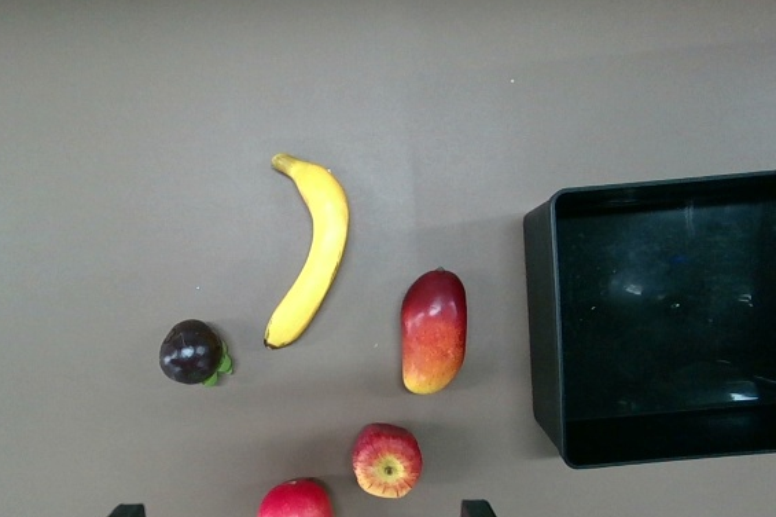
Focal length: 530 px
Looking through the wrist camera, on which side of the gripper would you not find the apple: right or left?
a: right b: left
b

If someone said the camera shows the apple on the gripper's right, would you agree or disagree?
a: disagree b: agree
b

